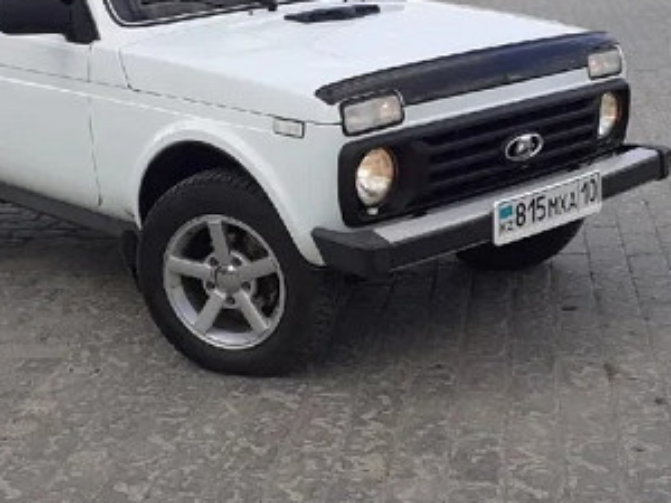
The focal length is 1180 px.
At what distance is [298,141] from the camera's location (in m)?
3.95

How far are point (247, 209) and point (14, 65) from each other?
5.08 feet

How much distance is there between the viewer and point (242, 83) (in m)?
4.09

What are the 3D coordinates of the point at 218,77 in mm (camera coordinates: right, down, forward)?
(-420, -624, 4166)

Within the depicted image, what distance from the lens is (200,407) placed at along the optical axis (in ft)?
14.0

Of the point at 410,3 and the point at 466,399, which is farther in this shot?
the point at 410,3

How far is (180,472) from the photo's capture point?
3.80m

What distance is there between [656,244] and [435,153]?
2404 mm

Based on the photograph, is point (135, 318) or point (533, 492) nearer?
point (533, 492)

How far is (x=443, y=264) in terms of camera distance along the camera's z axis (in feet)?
19.1

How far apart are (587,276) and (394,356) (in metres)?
1.36

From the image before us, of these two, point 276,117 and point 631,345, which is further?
point 631,345

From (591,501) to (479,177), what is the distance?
49.7 inches

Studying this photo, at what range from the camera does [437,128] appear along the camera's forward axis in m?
4.06

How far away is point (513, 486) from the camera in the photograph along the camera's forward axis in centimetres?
367

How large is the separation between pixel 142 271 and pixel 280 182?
826 mm

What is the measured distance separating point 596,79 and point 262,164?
4.72 feet

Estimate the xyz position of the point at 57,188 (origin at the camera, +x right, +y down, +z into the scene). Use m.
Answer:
(-1.22, -0.27, 5.08)

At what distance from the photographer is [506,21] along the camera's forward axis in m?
4.82

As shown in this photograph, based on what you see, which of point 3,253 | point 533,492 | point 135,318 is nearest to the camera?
point 533,492

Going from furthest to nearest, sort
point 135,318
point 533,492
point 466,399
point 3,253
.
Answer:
point 3,253, point 135,318, point 466,399, point 533,492

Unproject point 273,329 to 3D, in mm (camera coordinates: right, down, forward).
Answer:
(-228, 285, 4358)

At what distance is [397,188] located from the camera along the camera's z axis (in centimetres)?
407
